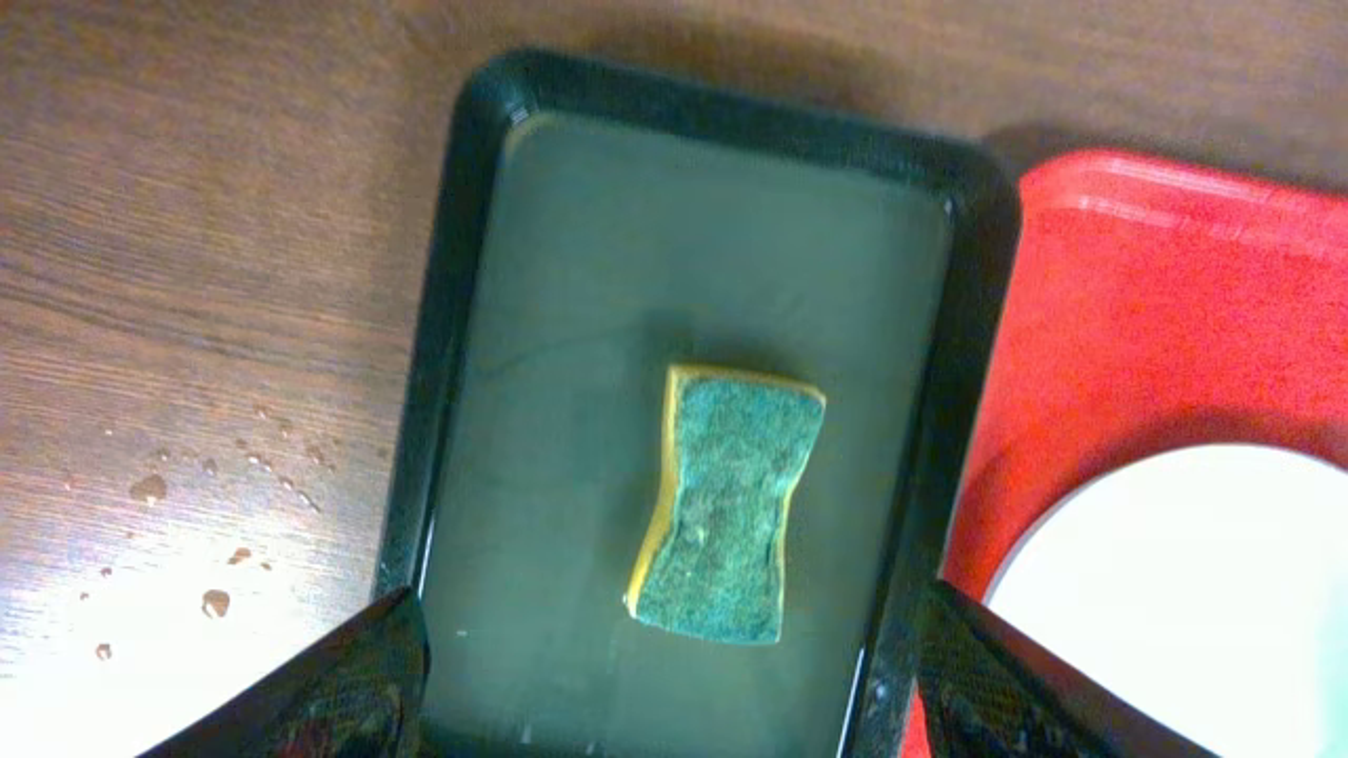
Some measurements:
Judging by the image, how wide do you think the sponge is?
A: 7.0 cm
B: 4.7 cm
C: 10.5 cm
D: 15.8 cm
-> B
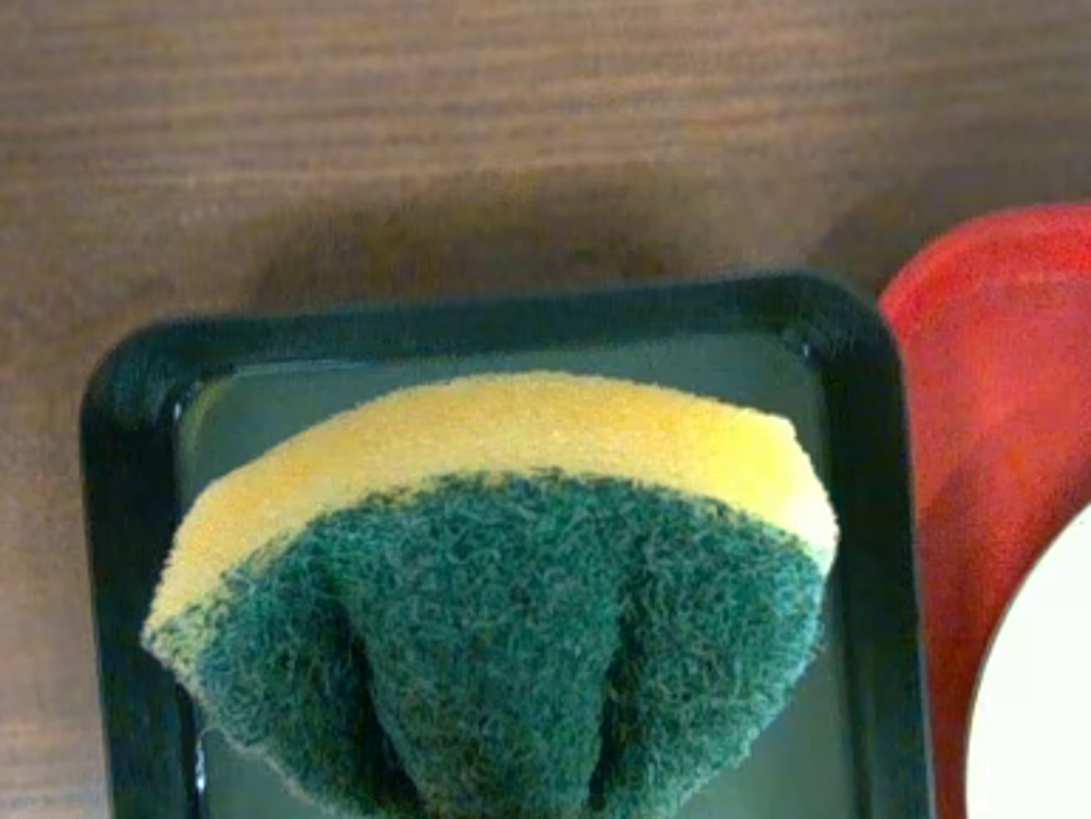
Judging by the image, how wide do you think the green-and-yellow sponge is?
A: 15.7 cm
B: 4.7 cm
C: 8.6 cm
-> B
